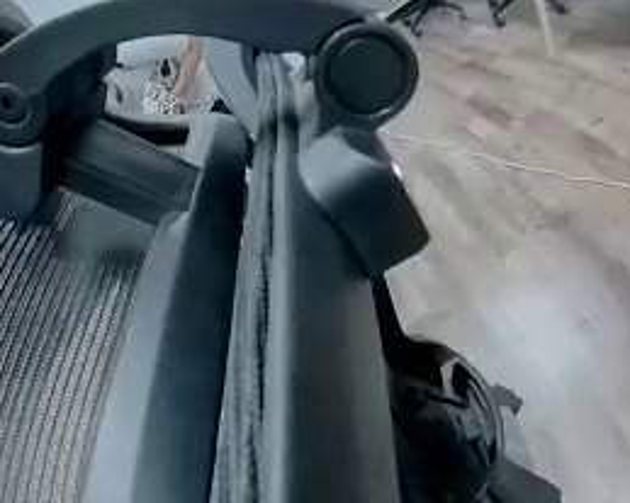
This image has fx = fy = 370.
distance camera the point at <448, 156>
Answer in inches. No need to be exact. 67
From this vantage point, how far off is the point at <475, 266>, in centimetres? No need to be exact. 126
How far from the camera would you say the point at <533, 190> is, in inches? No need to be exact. 51
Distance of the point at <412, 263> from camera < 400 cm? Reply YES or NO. YES
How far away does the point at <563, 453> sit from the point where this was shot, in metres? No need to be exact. 0.74
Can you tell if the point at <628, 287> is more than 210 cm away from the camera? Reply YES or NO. NO
